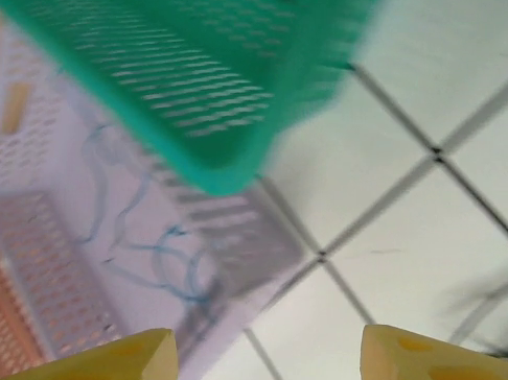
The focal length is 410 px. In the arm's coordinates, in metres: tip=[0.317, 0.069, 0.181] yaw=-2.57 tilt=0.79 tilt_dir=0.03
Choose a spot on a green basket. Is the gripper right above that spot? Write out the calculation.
Green basket: pixel (198, 33)
Spot straight below the gripper: (471, 235)
Offset right in the picture ≈ -0.188 m
Offset up in the picture ≈ 0.139 m
Picture right, in the arm's axes = (cos(yaw), sin(yaw)) = (cos(-2.57), sin(-2.57)) = (-0.841, -0.541)
Picture up, in the arm's axes = (-sin(yaw), cos(yaw)) = (0.541, -0.841)
Move = offset right × picture right + offset up × picture up = -0.188 × (-0.841, -0.541) + 0.139 × (0.541, -0.841) = (0.233, -0.015) m
New position = tip + move = (0.317, 0.069) + (0.233, -0.015) = (0.550, 0.054) m
Distance to move = √(0.233² + (-0.015)²) = 0.233 m
Lined up (within 0.02 m)? 0.233 ≥ 0.02, so no
